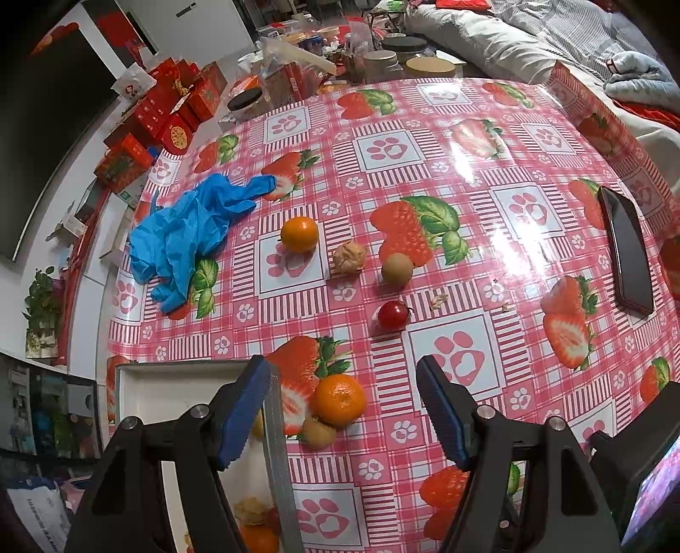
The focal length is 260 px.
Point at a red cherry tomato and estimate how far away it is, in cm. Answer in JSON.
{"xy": [395, 314], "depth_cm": 19.0}
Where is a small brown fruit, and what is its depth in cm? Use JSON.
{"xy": [319, 434], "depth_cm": 16.7}
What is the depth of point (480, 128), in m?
0.264
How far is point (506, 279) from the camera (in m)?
0.197
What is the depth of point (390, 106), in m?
0.311
